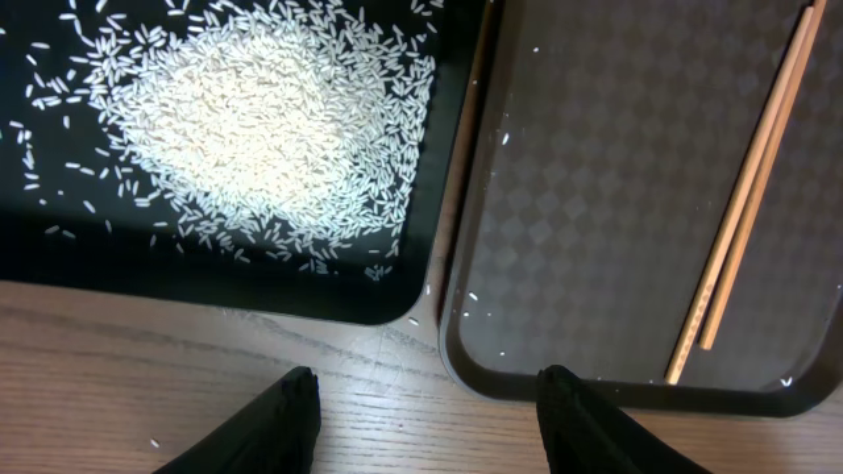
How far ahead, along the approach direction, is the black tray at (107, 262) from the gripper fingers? Estimated 113 millimetres.
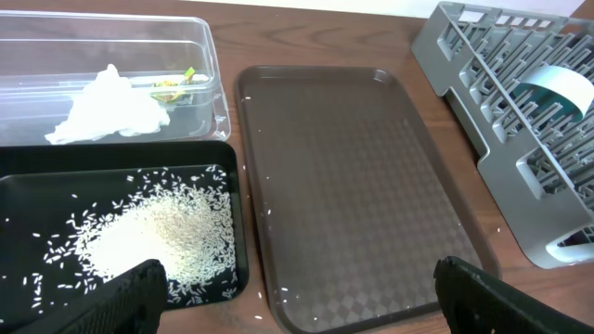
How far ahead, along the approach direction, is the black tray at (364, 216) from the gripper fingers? Estimated 256 millimetres.
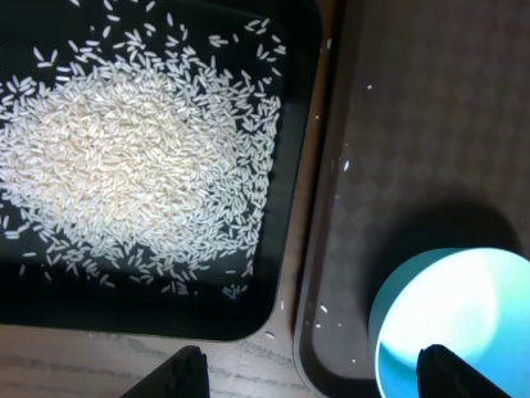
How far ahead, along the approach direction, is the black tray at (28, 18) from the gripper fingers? Estimated 161 millimetres.
